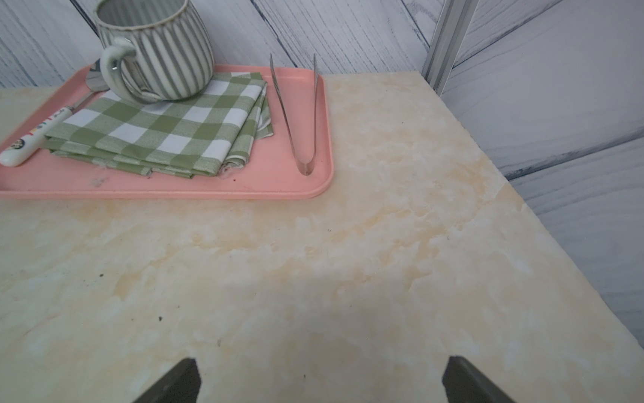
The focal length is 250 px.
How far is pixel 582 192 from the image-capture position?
25.9 cm

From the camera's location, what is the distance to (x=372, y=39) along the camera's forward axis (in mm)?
387

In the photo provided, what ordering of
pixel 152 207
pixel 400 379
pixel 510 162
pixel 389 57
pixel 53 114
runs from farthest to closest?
pixel 389 57 > pixel 510 162 > pixel 53 114 > pixel 152 207 > pixel 400 379

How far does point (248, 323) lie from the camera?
0.168 metres

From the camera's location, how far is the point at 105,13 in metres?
0.277

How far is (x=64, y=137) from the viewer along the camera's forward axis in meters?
0.243

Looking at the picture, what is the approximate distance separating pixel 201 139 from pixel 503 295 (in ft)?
0.965

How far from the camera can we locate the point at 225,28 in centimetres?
35.9

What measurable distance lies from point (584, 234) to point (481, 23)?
29.8 cm

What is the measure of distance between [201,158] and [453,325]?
245mm

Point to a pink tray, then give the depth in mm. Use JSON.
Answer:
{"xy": [164, 191], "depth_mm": 220}

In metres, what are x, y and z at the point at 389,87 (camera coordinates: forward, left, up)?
(0.382, -0.099, 0.156)

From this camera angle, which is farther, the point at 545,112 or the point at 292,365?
the point at 545,112

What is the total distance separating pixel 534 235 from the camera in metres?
0.229

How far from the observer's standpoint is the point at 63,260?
187 mm

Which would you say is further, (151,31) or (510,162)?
(510,162)

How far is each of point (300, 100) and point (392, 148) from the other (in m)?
0.136

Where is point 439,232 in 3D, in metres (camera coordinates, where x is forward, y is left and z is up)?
(0.223, -0.105, -0.027)
